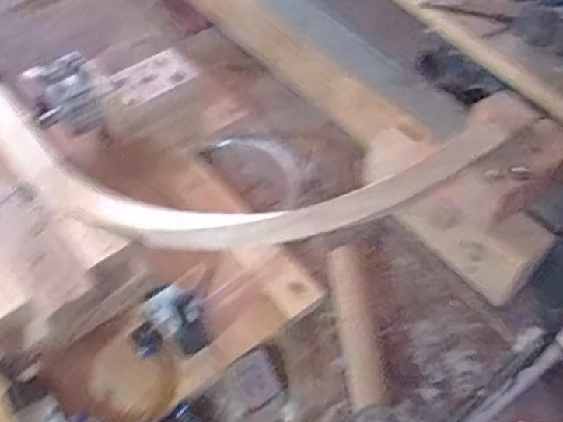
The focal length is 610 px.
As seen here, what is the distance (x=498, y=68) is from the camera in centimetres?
68.8

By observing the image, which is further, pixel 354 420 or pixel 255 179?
pixel 255 179

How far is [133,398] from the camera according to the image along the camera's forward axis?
24.65 inches

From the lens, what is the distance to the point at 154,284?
2.231ft

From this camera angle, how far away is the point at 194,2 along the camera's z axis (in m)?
0.997

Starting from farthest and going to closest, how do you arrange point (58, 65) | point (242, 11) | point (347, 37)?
point (242, 11) → point (347, 37) → point (58, 65)

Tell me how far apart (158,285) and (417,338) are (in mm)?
293

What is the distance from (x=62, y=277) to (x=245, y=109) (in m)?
0.367

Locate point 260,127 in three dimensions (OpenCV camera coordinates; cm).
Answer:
(-2.9, -11.6, 85.0)

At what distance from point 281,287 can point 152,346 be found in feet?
0.513

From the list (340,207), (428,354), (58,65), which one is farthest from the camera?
(58,65)

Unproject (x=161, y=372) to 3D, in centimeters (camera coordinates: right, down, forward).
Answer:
(-12.6, 16.9, 63.7)

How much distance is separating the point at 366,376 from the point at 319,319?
0.090 meters

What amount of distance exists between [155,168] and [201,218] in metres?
0.187

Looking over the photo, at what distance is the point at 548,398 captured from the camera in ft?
4.596

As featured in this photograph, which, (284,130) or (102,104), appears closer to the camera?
(102,104)

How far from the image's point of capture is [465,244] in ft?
2.180

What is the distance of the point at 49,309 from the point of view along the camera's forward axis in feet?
1.929

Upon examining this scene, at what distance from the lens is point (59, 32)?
1010 millimetres

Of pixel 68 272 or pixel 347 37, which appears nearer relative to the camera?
pixel 68 272

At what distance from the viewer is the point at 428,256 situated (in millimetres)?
731

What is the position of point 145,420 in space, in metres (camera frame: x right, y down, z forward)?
(-0.137, 0.210, 0.612)

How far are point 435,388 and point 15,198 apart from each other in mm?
494
